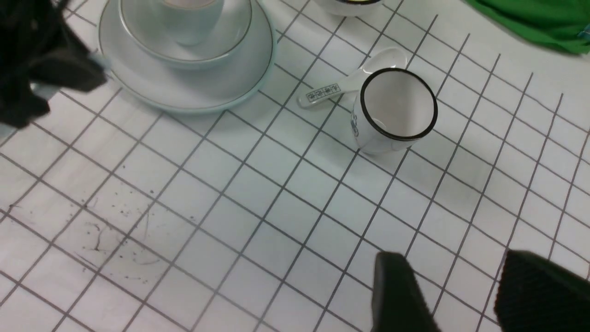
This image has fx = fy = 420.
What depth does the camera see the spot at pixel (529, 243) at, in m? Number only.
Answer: 0.47
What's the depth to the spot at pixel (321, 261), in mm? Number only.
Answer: 418
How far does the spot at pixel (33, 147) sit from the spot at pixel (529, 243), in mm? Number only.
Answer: 526
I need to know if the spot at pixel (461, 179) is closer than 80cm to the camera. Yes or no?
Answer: yes
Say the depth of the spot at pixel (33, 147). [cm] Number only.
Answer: 40
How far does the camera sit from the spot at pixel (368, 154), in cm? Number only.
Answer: 47
